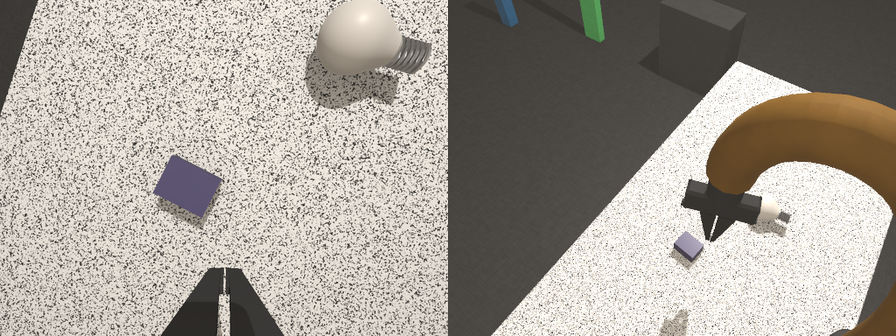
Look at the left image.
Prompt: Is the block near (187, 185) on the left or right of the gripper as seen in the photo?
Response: left

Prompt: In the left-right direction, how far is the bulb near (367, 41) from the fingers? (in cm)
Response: 10.8 centimetres to the right

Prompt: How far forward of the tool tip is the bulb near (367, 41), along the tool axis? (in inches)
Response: approx. 2.9 inches

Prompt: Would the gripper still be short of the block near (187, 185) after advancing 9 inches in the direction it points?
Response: no

